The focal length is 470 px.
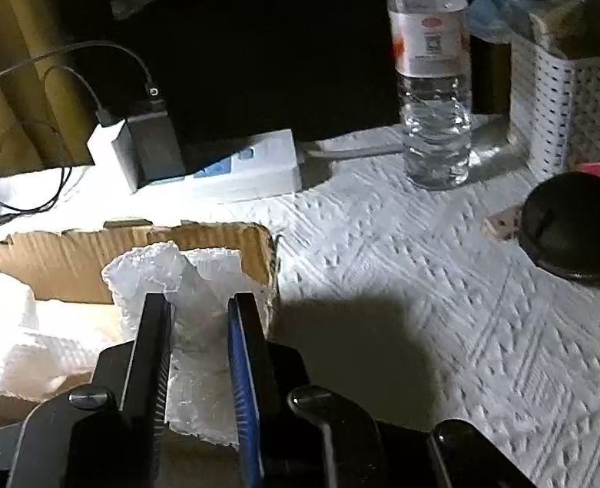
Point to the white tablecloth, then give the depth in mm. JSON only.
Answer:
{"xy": [473, 356], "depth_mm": 272}

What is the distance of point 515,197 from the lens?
1.212ft

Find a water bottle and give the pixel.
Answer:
[431,49]

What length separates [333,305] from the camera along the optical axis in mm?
318

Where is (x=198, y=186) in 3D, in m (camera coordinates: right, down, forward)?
(-0.088, -0.050, 0.406)

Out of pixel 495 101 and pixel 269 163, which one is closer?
pixel 269 163

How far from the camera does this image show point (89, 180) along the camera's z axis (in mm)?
471

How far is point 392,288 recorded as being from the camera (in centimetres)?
32.2

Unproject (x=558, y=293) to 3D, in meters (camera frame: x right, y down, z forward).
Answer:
(0.180, 0.038, 0.292)

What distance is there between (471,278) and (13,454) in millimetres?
302

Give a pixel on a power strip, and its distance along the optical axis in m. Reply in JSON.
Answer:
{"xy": [243, 161], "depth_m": 0.422}

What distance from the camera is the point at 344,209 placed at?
0.390 meters

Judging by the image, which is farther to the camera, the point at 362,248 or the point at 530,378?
the point at 362,248

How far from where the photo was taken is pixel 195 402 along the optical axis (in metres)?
0.138

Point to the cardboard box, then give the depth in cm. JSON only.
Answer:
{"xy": [82, 255], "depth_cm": 30.6}

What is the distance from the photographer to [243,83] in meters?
0.636

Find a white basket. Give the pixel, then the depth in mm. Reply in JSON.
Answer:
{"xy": [569, 99], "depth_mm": 317}

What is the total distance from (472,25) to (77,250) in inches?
16.22

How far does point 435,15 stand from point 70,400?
0.318 m

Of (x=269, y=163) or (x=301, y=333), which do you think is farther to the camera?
(x=269, y=163)

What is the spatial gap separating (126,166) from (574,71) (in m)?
0.381

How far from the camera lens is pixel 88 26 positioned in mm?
535
